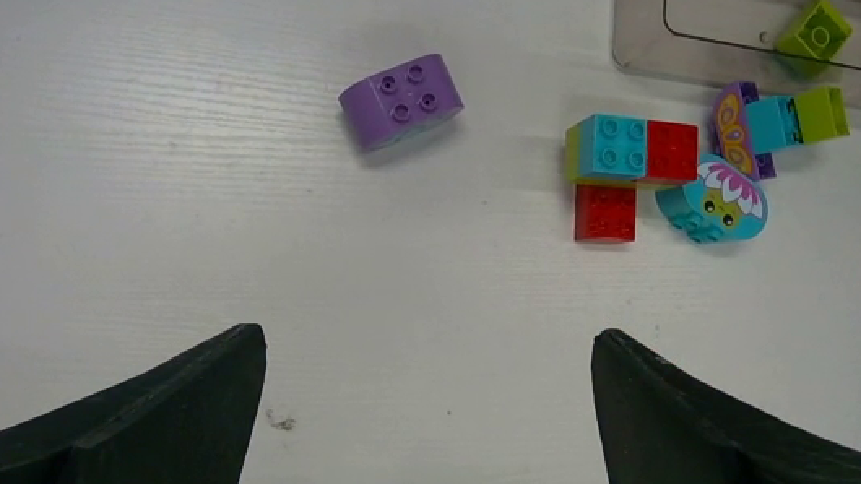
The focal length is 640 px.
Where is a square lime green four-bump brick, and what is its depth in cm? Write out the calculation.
Location: (816, 38)
Opposite edges: (795, 21), (835, 56)
Size in the image = √((835 − 795)² + (56 − 21)²) = 53 px
Physical size ≈ 3.6 cm
Distance from the camera = focal length × physical size ÷ size in the image = 640 × 3.6 ÷ 53 = 43.5 cm
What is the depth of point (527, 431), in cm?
38.1
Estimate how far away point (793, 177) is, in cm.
43.3
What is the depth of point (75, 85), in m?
0.333
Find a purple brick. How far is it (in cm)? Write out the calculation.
Location: (400, 103)
Opposite edges: (351, 124), (452, 79)
Size in the image = √((452 − 351)² + (124 − 79)²) = 111 px
Physical size ≈ 5.9 cm
Distance from the camera = focal length × physical size ÷ size in the image = 640 × 5.9 ÷ 111 = 34.0 cm
